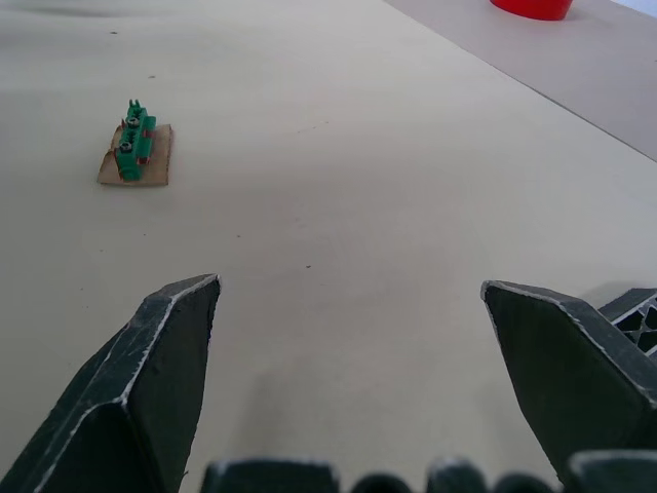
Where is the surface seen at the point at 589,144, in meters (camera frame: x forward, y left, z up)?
(0.271, -0.176, 0.067)

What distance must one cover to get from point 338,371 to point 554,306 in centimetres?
8.2

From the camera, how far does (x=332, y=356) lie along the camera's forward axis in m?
0.143

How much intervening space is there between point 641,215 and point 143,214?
0.848 ft

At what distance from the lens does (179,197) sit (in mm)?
190

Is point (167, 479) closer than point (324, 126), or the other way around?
point (167, 479)

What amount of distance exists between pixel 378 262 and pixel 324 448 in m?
0.080

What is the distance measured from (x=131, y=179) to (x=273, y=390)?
0.410 feet

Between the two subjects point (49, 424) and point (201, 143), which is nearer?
point (49, 424)

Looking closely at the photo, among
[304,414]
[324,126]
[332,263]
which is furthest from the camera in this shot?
[324,126]

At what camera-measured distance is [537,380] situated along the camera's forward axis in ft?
0.271

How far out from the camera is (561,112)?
299 millimetres

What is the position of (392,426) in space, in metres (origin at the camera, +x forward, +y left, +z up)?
(0.127, -0.020, -0.058)

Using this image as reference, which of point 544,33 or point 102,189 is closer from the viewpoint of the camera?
point 102,189

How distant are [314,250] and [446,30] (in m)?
0.334

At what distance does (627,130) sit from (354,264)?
0.254 meters

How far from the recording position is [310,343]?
5.70 inches

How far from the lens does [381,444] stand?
12.4cm

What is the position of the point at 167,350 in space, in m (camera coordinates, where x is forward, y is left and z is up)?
(0.069, 0.028, -0.019)

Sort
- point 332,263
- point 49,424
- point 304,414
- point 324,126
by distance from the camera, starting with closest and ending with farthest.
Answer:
1. point 49,424
2. point 304,414
3. point 332,263
4. point 324,126

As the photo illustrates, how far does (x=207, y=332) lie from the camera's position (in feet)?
0.311

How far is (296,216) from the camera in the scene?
0.190 m

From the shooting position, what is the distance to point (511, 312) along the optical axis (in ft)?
0.301
